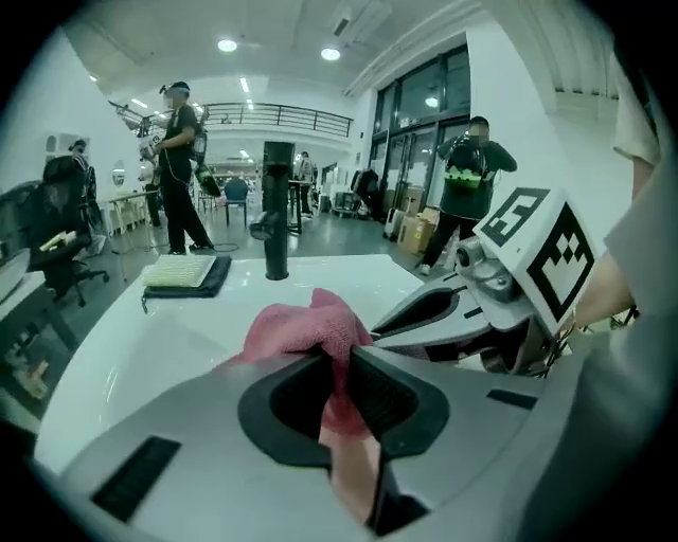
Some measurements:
Prompt: For the spot at (373,335) and the cloth near (302,323), whose distance to the camera is larger?
Response: the spot at (373,335)

Prompt: The spot at (209,344) and the spot at (481,317): which is further from the camera?
Response: the spot at (209,344)

Prompt: Please tell me whether the spot at (380,193) or the spot at (333,349) is farther from the camera.
Response: the spot at (380,193)

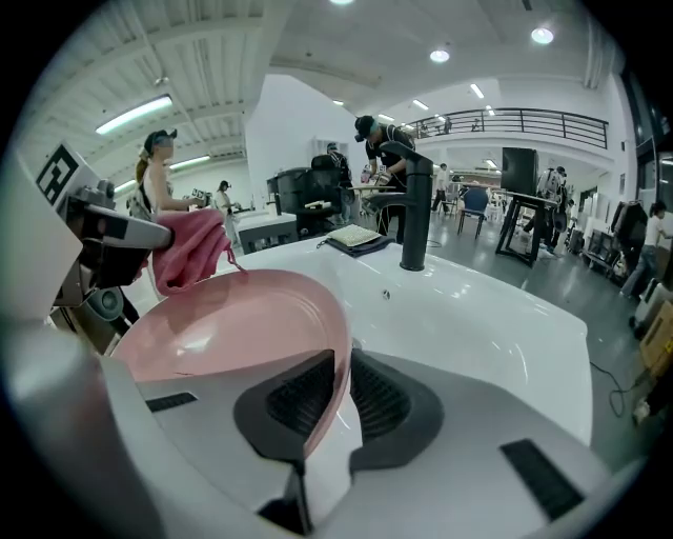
Prompt: For the dark tray near (370,246) and the spot at (202,234), whose distance to the camera is larger?
Response: the dark tray near (370,246)

Prompt: The black faucet near (416,211) and the spot at (312,243): which is further from the camera?
Response: the spot at (312,243)

Prompt: Please tell me whether the spot at (280,327) or the spot at (361,267) is farther from the camera.
Response: the spot at (361,267)

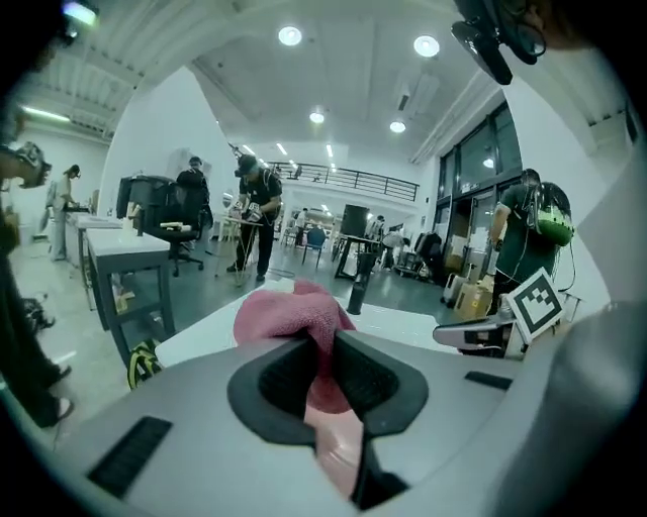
Prompt: For the spot at (345,306) and the cloth near (288,312), whose distance to the camera is larger?
Response: the spot at (345,306)

Prompt: The spot at (436,150) and the spot at (455,340): which is further from the camera?
Response: the spot at (436,150)

Prompt: Please tell me whether the spot at (244,230) or the spot at (441,139) is farther from the camera.
Response: the spot at (441,139)

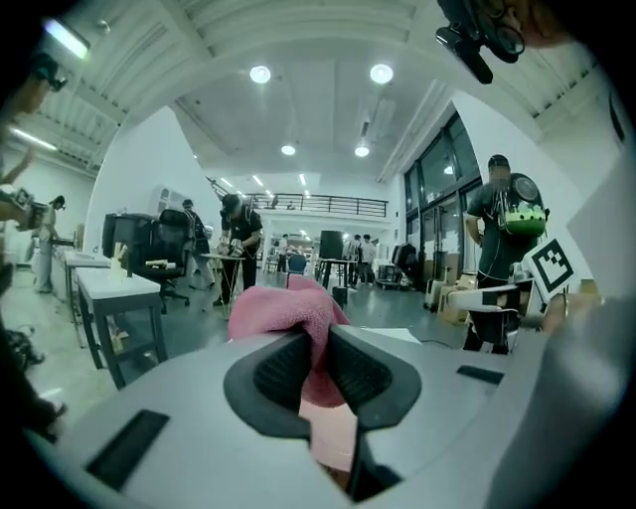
Prompt: For the cloth near (287,309) and the spot at (330,111), whose distance to the camera is larger?
Response: the spot at (330,111)

Prompt: The spot at (345,326) and the spot at (307,156): which is further from the camera?
Response: the spot at (307,156)

Prompt: Please tell me whether the spot at (233,294) or the spot at (416,291) is farther from the camera.
Response: the spot at (416,291)

